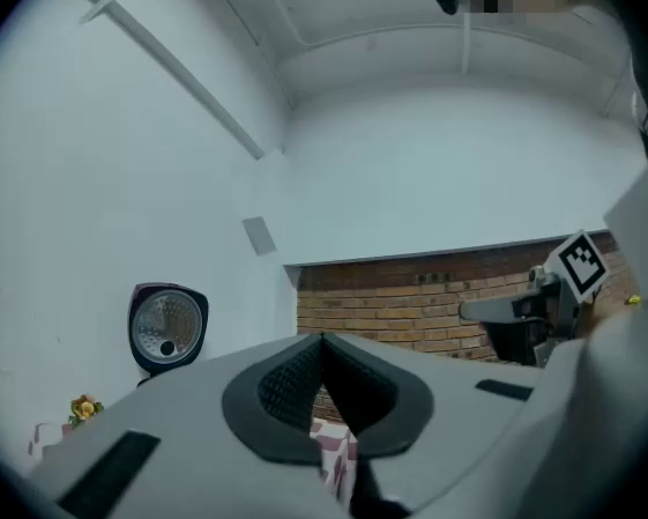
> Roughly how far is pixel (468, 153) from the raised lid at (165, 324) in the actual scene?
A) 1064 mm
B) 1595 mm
B
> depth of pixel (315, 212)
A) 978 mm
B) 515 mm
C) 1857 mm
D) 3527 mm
A
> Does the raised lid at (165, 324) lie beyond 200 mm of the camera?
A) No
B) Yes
B
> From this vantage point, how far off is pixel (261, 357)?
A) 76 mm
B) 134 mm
A
